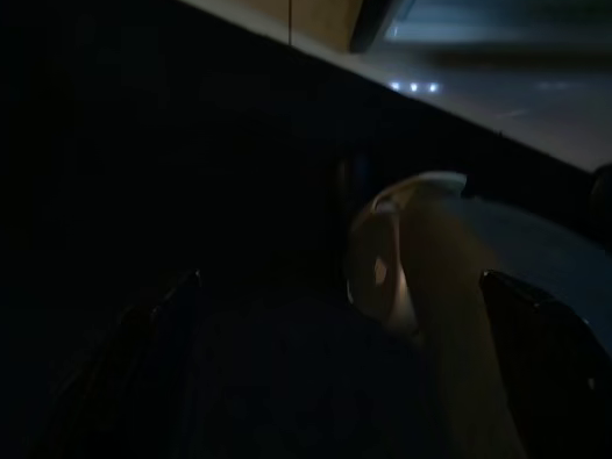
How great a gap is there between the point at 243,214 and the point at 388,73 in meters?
0.264

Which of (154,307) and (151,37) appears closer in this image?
(154,307)

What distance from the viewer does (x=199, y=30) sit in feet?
1.954

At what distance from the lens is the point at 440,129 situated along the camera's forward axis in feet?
1.980

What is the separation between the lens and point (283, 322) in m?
0.626

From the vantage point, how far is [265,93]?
0.604 metres

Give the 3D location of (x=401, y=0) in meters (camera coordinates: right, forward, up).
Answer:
(0.086, 0.411, 0.205)

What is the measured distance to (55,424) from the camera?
6.7 centimetres

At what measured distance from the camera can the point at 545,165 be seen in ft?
2.003

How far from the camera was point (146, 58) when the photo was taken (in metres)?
0.602

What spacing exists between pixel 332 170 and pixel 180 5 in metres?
0.289

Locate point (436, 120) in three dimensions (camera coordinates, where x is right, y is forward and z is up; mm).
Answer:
(172, 603, 143)

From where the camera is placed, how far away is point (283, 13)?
0.591 meters

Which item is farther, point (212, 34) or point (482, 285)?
point (212, 34)

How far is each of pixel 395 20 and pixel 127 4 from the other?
350mm

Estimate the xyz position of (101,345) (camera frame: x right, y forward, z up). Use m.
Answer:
(-0.036, 0.081, -0.021)

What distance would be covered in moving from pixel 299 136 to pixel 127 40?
0.257 m

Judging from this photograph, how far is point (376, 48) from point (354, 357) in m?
0.411

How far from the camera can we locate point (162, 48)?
0.599 metres

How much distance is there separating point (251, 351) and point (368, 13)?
1.453ft

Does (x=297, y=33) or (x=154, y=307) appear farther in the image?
(x=297, y=33)
